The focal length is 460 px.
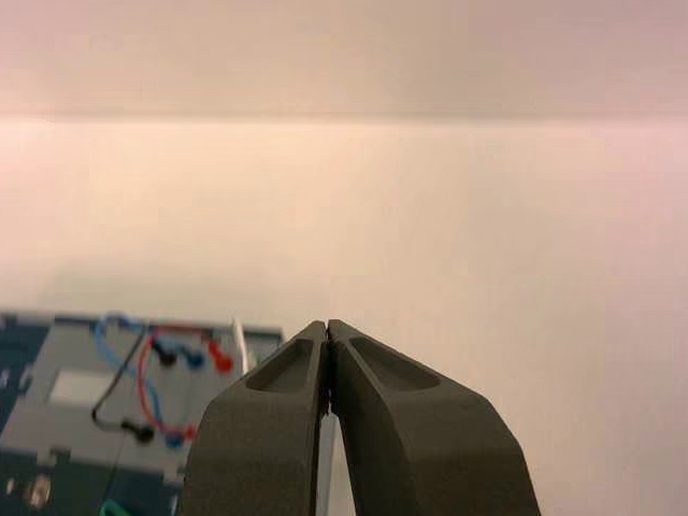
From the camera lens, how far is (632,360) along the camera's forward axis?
14.35 inches

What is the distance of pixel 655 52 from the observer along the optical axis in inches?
18.32

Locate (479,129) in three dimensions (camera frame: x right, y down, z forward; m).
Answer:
(0.151, -0.144, 0.526)

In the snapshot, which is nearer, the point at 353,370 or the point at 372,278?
the point at 353,370

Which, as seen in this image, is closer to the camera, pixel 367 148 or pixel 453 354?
pixel 453 354

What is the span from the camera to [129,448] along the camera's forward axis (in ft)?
0.98

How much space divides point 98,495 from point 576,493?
1.038ft

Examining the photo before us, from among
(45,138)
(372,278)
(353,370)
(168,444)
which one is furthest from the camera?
(45,138)

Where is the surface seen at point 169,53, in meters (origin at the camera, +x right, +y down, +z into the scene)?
(-0.202, -0.237, 0.509)

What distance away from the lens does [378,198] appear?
0.48 m

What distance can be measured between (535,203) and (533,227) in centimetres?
3.0

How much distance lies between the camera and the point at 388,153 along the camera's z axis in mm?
518

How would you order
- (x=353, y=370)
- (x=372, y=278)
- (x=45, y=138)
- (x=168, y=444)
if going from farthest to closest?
1. (x=45, y=138)
2. (x=372, y=278)
3. (x=168, y=444)
4. (x=353, y=370)

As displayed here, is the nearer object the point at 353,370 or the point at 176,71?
the point at 353,370

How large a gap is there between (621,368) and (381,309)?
0.18 m

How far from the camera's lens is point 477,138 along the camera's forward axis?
0.52 meters

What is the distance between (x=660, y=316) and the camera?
0.39 metres

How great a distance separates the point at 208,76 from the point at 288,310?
31.1 cm

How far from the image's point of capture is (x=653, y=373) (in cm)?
35.8

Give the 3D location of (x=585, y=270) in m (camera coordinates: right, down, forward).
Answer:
(0.206, 0.011, 0.412)

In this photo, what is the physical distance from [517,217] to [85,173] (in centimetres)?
49.3

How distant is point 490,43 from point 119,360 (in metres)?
0.45

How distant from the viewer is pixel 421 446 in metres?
0.07
